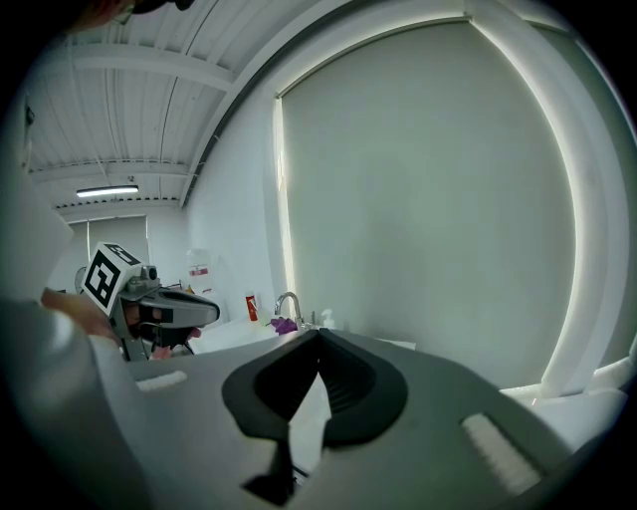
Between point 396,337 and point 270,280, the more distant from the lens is point 270,280.
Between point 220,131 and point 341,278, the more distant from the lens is point 220,131.
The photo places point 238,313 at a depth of 134.9 cm.
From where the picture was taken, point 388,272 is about 63.4 cm away.
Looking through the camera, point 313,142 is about 79.9 cm away.
